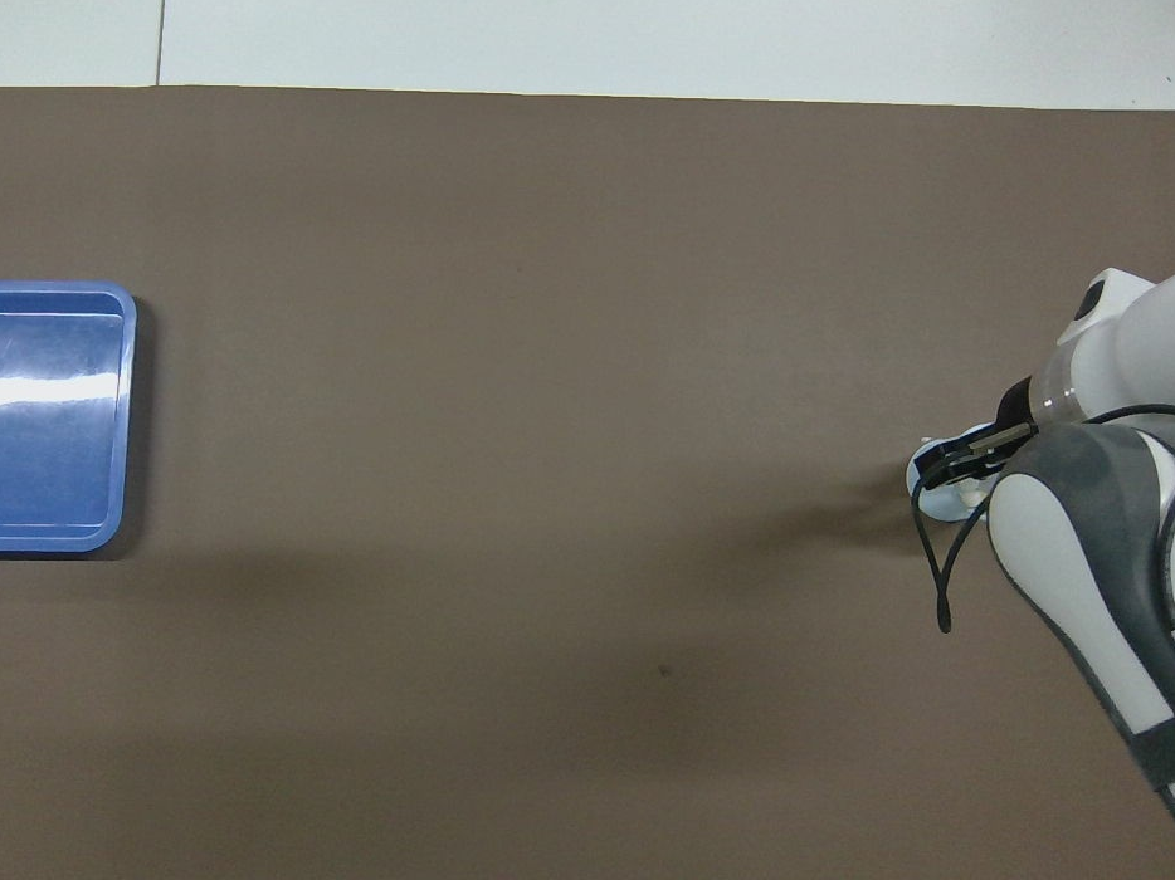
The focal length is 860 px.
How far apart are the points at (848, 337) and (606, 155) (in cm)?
32.1
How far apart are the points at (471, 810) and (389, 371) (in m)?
0.439
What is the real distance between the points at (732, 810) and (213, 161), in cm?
84.9
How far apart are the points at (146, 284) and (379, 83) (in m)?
0.327
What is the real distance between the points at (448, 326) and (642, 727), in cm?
44.8
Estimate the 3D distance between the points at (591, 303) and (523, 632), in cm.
34.4
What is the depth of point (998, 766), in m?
0.843
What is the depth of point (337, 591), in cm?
85.3
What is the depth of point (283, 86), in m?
0.928
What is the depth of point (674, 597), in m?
0.860
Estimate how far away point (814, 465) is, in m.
0.884
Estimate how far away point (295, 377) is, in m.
0.887
